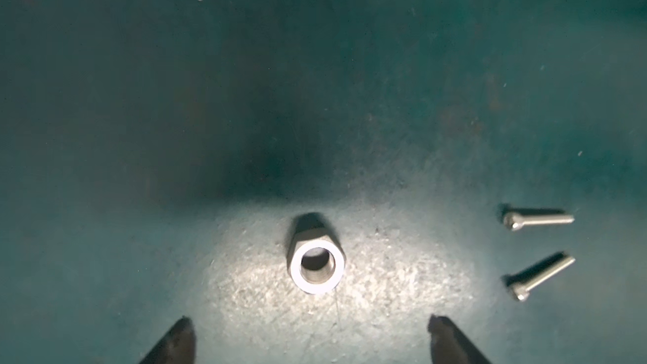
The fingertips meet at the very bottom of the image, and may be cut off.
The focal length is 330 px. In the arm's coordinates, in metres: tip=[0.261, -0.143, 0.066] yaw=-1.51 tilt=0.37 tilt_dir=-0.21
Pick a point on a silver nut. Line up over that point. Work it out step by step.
Silver nut: at (314, 259)
Going straight down, the gripper lands at: (295, 263)
Offset right in the picture: about 0.010 m
Offset up in the picture: about -0.003 m
Picture right, in the arm's axes = (cos(yaw), sin(yaw)) = (cos(-1.51), sin(-1.51)) = (0.061, -0.998)
Picture up, in the arm's axes = (-sin(yaw), cos(yaw)) = (0.998, 0.061)
Move = offset right * picture right + offset up * picture up = 0.010 * (0.061, -0.998) + (-0.003) * (0.998, 0.061) = (-0.002, -0.010) m
New position = tip + move = (0.261, -0.143) + (-0.002, -0.010) = (0.259, -0.153) m
Distance to move = sqrt((-0.002)^2 + (-0.010)^2) = 0.010 m
Already lined up (within 0.02 m)? 0.010 < 0.02, so yes
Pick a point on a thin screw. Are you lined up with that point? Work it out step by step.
Thin screw: at (519, 288)
Going straight down, the gripper lands at: (295, 263)
Offset right in the picture: about 0.112 m
Offset up in the picture: about -0.021 m
Picture right, in the arm's axes = (cos(yaw), sin(yaw)) = (cos(-1.51), sin(-1.51)) = (0.061, -0.998)
Picture up, in the arm's axes = (-sin(yaw), cos(yaw)) = (0.998, 0.061)
Move = offset right * picture right + offset up * picture up = 0.112 * (0.061, -0.998) + (-0.021) * (0.998, 0.061) = (-0.014, -0.113) m
New position = tip + move = (0.261, -0.143) + (-0.014, -0.113) = (0.247, -0.256) m
Distance to move = sqrt((-0.014)^2 + (-0.113)^2) = 0.114 m
Lined up (within 0.02 m)? 0.114 >= 0.02, so no
